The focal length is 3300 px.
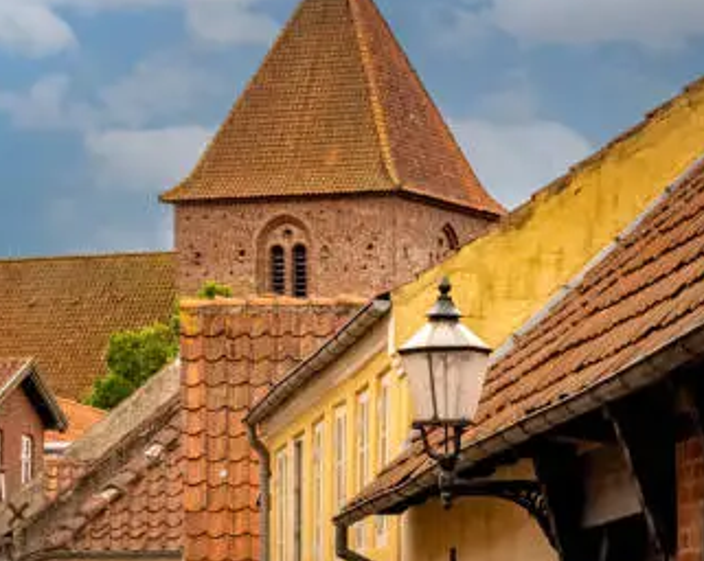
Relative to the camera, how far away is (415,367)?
50.5 ft

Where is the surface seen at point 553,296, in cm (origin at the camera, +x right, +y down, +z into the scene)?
(123, 10, 2007)

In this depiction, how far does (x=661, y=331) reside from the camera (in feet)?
45.6

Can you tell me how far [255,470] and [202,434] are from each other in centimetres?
62

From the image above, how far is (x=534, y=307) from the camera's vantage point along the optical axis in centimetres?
2020

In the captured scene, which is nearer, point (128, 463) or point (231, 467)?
point (231, 467)

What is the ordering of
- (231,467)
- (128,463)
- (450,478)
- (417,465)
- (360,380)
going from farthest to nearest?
(128,463)
(231,467)
(360,380)
(417,465)
(450,478)

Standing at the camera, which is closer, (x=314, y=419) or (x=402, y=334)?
(x=402, y=334)

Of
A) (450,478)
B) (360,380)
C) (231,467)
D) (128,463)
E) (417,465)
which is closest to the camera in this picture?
(450,478)

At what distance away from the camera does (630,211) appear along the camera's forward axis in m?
19.6

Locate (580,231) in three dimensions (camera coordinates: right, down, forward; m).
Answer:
(1.38, -0.30, 19.97)

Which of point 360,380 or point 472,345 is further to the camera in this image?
point 360,380

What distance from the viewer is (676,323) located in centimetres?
1364

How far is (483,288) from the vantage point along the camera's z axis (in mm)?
20259

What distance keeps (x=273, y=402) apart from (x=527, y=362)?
9219 millimetres

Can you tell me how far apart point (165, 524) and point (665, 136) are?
2805 cm

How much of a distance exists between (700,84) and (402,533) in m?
3.70

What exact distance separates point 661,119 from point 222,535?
1343 cm

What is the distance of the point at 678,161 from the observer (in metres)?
19.5

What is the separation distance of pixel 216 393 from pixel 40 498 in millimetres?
26719

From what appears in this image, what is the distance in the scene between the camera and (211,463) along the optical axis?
3227cm

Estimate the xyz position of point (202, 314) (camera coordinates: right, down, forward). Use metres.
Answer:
(-1.45, 0.33, 32.07)
